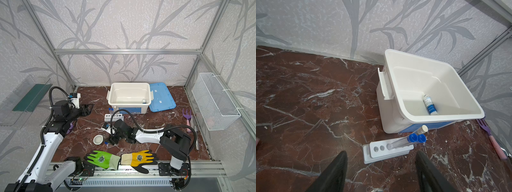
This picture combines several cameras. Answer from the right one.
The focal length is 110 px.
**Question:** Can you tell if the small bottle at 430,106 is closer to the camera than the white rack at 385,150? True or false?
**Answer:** false

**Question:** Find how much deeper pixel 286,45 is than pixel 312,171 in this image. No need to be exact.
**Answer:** 17 cm

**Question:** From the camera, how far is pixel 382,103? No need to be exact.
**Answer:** 38 cm

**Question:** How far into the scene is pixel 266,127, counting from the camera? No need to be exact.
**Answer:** 27 cm

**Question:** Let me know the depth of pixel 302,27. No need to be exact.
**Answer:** 40 cm

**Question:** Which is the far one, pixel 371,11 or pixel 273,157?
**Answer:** pixel 371,11

